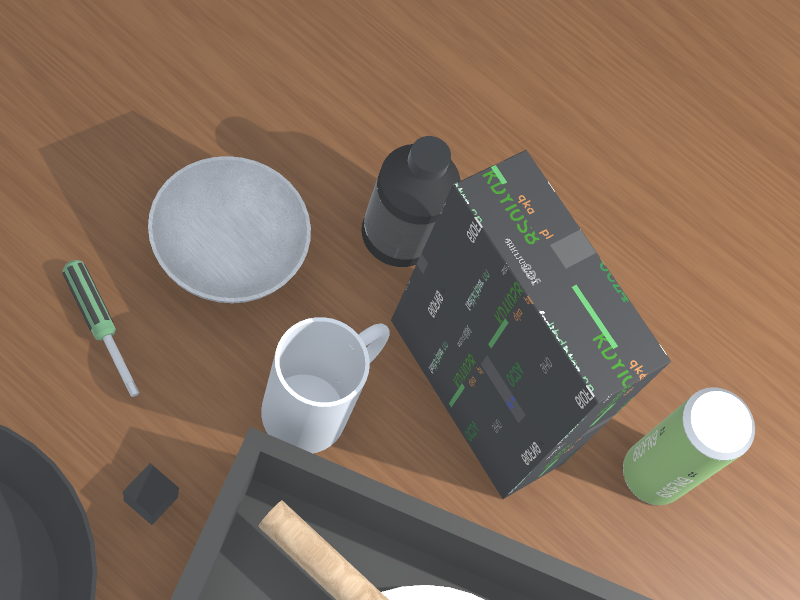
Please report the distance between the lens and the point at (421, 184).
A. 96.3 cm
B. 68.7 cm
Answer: A.
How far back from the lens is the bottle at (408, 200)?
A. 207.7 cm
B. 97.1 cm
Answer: B.
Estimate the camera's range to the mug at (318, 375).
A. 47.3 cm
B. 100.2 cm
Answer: B.
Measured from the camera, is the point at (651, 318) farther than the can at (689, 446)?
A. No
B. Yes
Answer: B.
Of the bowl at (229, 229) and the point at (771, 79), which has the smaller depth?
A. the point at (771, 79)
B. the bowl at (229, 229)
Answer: B.
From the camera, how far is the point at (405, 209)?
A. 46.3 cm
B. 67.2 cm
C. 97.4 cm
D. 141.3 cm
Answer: C.
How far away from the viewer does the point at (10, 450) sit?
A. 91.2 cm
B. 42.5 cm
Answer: A.
